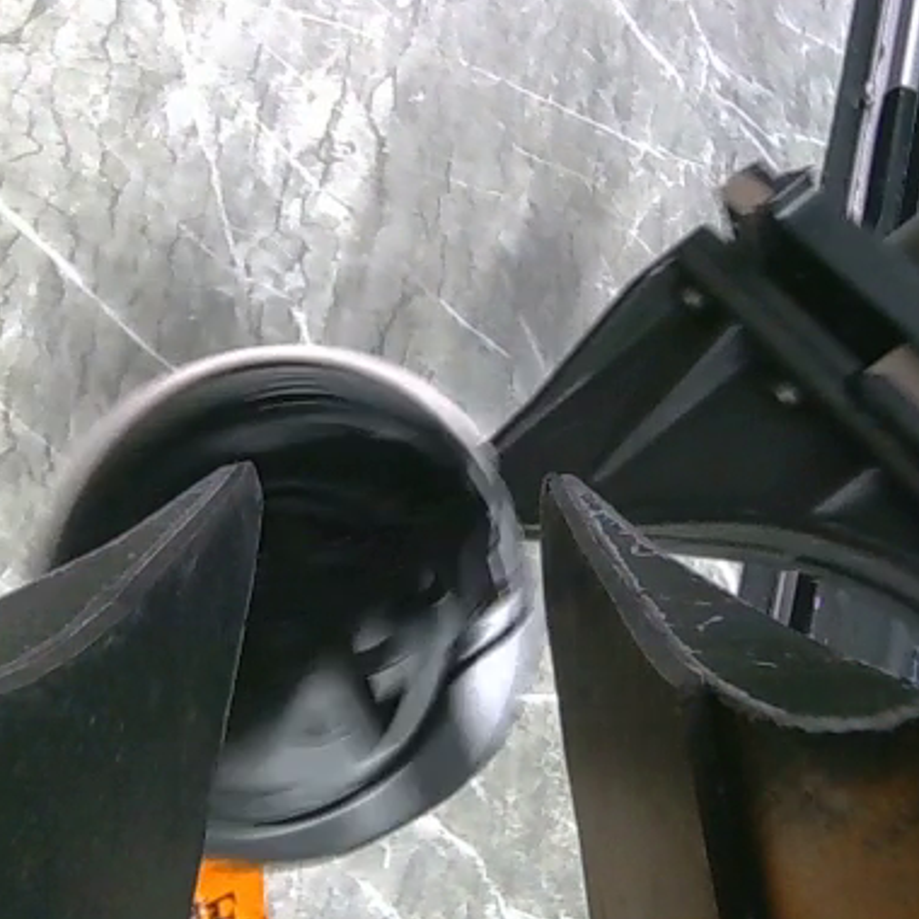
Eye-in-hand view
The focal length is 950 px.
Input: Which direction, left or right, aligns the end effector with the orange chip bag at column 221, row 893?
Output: left
